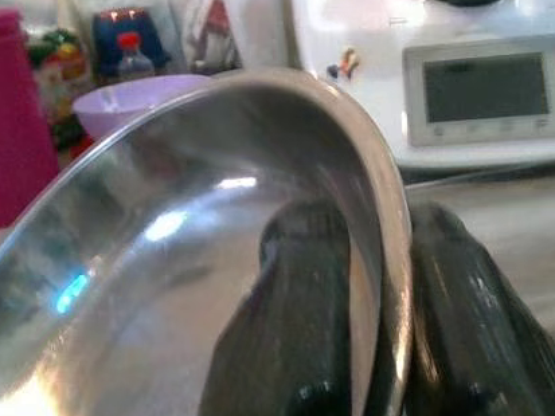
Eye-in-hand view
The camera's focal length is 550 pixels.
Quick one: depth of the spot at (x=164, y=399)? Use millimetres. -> 154
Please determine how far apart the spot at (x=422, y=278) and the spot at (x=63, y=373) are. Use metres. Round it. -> 0.14
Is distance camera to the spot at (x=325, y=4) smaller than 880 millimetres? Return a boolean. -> True
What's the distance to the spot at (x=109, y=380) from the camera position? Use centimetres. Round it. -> 17
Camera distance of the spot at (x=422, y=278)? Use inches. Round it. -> 3
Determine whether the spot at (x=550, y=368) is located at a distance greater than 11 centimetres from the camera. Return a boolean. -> False
